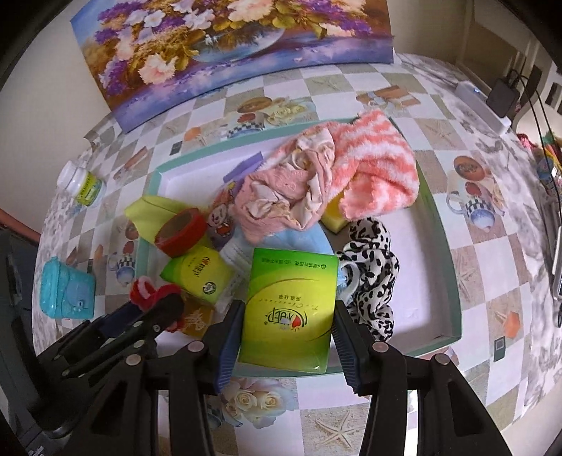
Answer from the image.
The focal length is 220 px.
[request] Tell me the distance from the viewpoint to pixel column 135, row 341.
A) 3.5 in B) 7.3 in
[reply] A
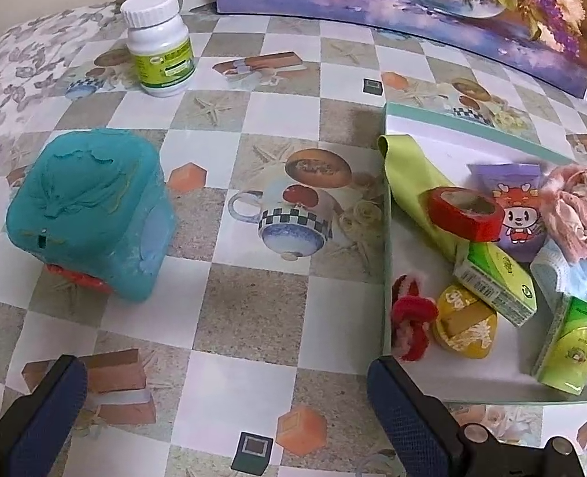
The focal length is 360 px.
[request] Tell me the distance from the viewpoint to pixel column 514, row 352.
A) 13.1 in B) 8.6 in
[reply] B
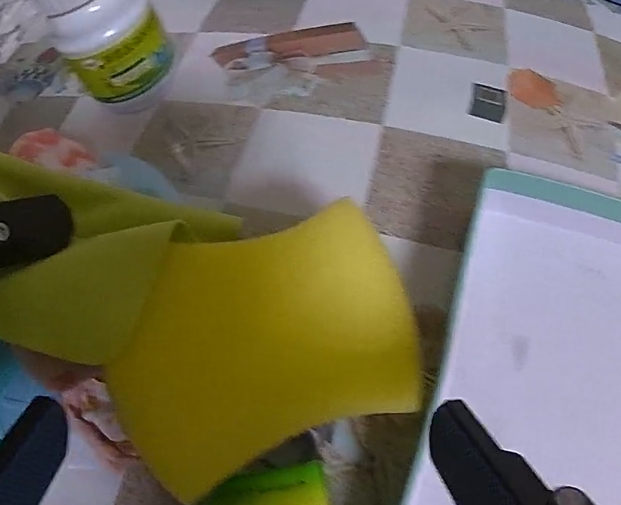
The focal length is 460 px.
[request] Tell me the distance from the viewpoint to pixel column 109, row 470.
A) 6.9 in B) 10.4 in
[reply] A
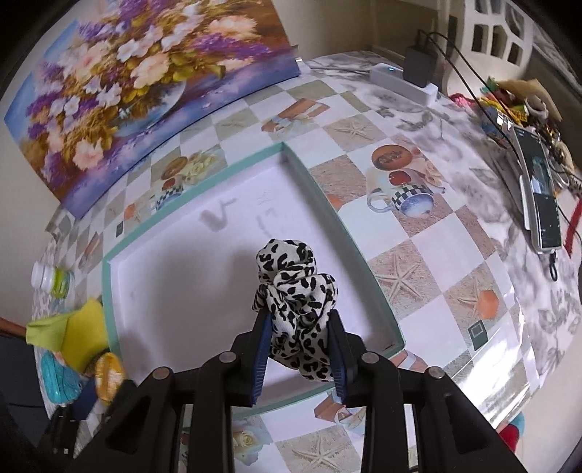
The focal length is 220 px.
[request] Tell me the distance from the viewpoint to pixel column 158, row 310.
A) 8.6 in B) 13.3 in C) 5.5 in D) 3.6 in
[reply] A
